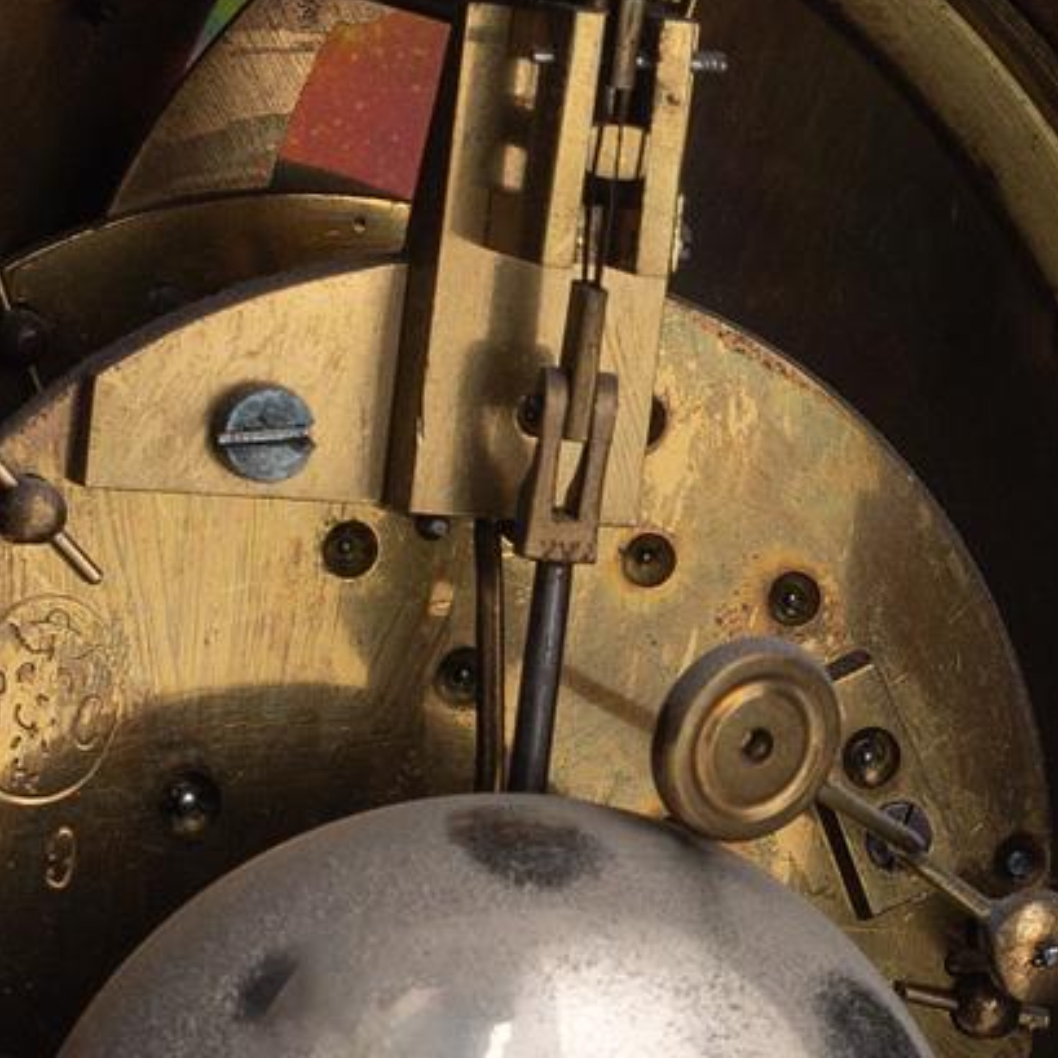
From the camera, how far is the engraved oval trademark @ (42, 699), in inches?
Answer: About 12.7 in
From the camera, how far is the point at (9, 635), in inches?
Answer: About 12.6 in
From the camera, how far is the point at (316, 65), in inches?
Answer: About 14.1 in
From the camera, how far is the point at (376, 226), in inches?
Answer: About 14.0 in
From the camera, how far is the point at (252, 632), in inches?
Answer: About 12.9 in
